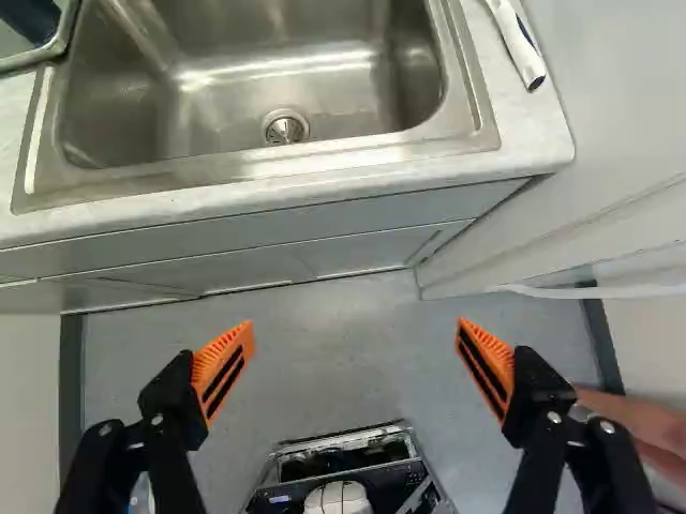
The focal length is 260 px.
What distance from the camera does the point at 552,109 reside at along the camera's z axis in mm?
324

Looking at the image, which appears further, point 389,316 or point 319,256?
point 389,316

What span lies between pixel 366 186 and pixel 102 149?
40.8 centimetres

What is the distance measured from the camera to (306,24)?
0.525 metres

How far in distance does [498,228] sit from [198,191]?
501 millimetres

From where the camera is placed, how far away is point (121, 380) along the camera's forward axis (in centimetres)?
110.3

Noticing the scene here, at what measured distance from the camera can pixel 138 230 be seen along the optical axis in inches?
13.15

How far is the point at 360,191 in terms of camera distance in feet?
1.069

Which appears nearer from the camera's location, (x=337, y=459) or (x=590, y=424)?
(x=590, y=424)

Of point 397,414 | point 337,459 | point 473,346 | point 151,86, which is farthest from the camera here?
point 397,414

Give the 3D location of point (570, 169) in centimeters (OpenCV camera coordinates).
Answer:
(28.1, -12.7, 32.3)

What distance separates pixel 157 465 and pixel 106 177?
378mm

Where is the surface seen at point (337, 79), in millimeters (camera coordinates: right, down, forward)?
(-34, -425, 571)

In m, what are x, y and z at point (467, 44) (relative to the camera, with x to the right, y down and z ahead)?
(0.158, -0.306, 0.341)

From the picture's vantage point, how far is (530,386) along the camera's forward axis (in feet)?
0.360

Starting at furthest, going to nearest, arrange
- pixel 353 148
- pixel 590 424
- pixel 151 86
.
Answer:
pixel 151 86 → pixel 353 148 → pixel 590 424

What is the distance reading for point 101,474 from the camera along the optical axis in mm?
84

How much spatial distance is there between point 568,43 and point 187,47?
2.226ft

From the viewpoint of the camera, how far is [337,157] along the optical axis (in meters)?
0.316

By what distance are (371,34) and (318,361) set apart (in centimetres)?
110.2

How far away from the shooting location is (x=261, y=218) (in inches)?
14.11

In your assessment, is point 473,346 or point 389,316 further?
point 389,316

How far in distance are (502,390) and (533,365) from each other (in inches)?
0.74
